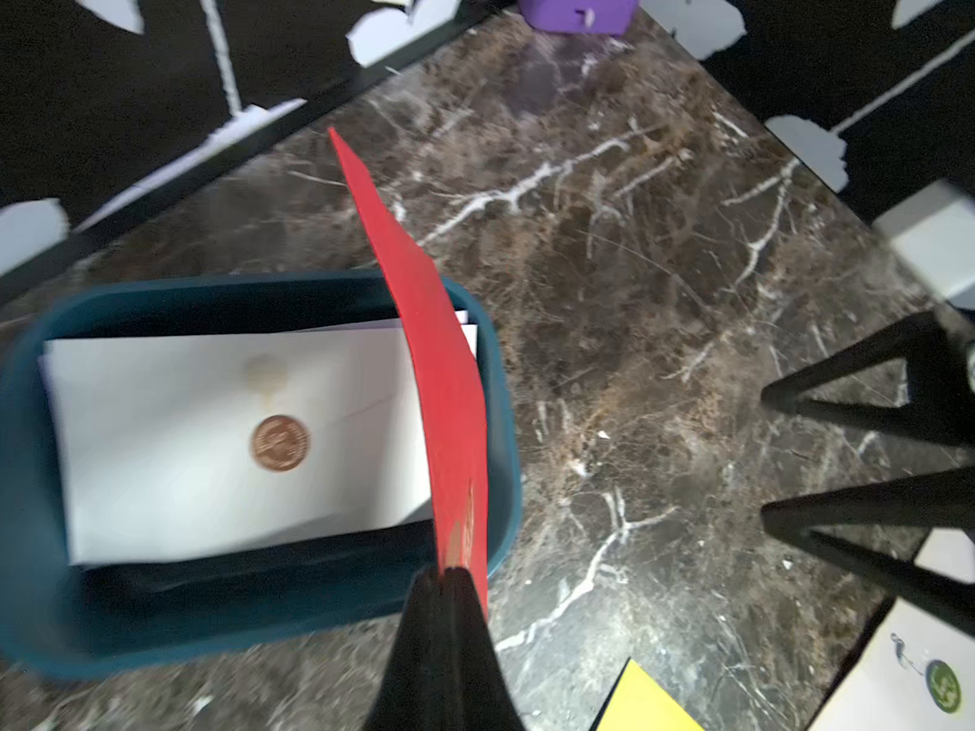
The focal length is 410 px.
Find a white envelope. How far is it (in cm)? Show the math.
Pixel: (160, 404)
Edges: (232, 335), (241, 549)
Apparent size = sqrt((241 - 232)^2 + (549 - 335)^2) = 214 px
Real size ≈ 10.8 cm
Depth = focal length * real size / apparent size = 410 * 10.8 / 214 = 20.7 cm
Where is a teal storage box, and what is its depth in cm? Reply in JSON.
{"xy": [71, 620], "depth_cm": 18.9}
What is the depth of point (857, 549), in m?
0.158
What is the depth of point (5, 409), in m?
0.190
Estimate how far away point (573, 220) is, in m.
0.352
